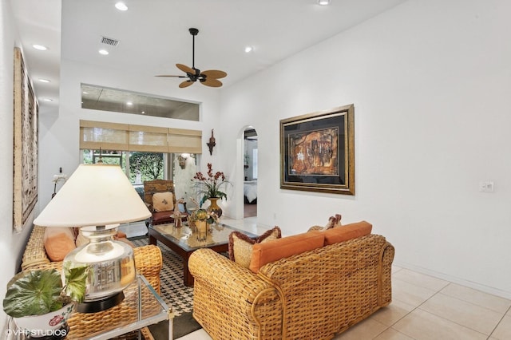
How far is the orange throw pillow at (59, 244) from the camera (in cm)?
199.3
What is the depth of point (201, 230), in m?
3.55
